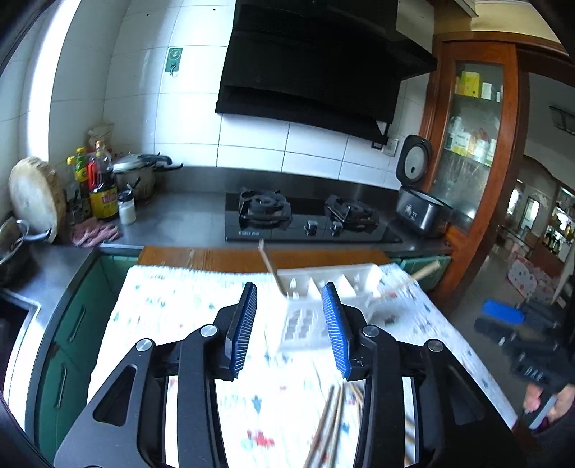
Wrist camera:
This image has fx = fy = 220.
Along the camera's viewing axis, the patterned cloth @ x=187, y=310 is 39.1 cm out.
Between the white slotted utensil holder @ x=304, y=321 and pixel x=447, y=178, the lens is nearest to the white slotted utensil holder @ x=304, y=321.
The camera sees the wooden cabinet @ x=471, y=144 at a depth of 86.6 cm.
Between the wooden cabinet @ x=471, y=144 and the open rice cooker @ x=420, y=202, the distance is 52.5 cm.
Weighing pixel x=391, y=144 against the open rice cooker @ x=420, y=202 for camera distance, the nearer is the open rice cooker @ x=420, y=202.
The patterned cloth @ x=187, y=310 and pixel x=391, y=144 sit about 132.5 cm from each other.
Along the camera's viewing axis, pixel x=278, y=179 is 109.7 cm out.
